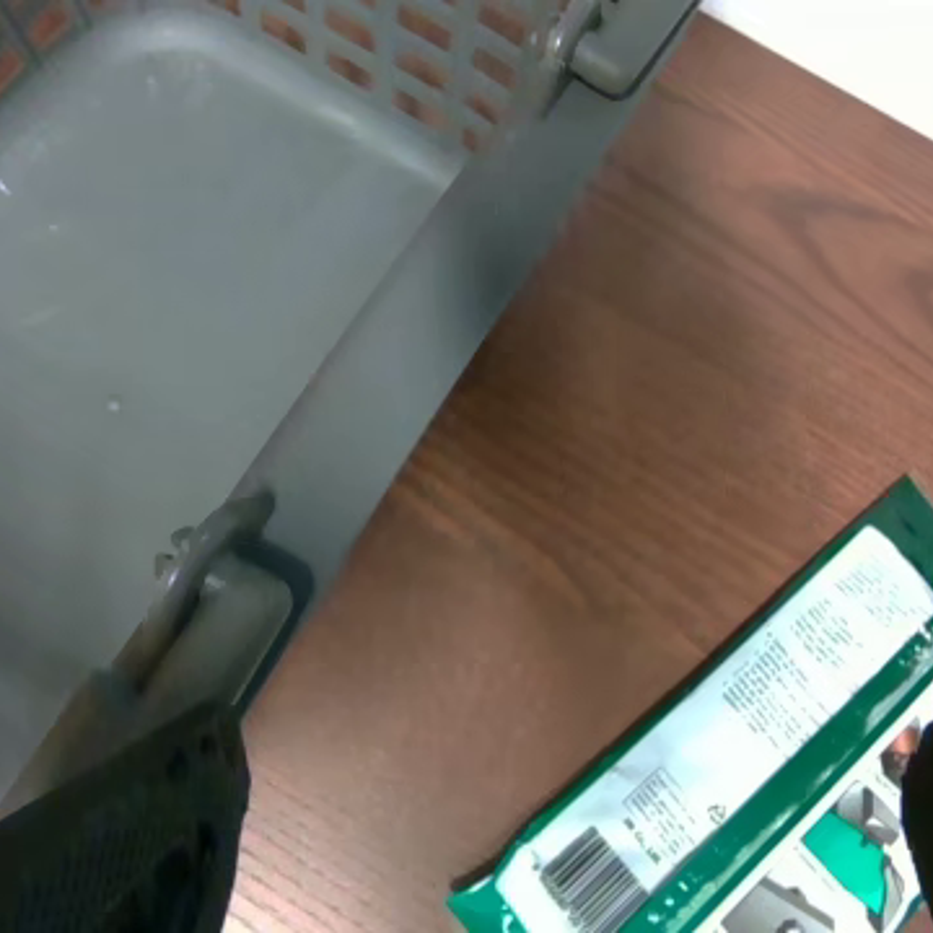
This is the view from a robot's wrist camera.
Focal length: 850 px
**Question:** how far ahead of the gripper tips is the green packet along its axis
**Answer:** About 7.2 inches.

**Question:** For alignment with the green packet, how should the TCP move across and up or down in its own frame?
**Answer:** 2.7 inches right, 8.7 inches down.

